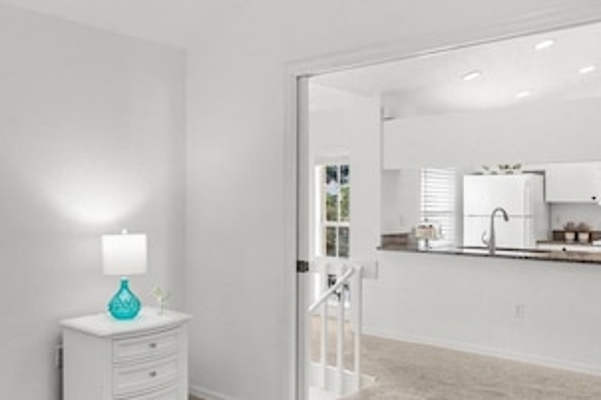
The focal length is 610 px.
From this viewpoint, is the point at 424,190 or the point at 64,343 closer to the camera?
the point at 64,343

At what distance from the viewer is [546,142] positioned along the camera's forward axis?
242 inches

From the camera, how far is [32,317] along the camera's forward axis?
326cm

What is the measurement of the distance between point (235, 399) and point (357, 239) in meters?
3.25

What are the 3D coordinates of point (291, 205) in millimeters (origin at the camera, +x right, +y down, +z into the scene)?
(-75, 37, 3711)

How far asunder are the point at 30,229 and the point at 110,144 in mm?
762

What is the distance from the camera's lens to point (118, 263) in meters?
3.37

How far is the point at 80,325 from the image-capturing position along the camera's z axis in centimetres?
326

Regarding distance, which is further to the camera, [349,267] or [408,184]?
[408,184]

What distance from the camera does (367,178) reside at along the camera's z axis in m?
6.85

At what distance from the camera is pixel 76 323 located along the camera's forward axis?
10.8 feet

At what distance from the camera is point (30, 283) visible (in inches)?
128

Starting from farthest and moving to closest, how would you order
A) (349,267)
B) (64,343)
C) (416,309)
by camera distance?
1. (416,309)
2. (349,267)
3. (64,343)

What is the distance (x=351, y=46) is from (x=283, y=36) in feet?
1.56

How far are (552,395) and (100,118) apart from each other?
367 cm

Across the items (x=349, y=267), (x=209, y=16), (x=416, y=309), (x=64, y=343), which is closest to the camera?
(x=64, y=343)

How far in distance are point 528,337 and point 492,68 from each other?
8.81 feet

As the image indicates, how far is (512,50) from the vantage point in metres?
6.11

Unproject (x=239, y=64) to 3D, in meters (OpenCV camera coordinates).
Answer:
(-0.41, -0.88, 3.93)

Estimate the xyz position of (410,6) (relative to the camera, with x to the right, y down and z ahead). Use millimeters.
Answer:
(539, -992, 3280)

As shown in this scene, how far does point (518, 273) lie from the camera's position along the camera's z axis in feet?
18.9

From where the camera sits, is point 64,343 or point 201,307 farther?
point 201,307

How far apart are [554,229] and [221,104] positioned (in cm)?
550
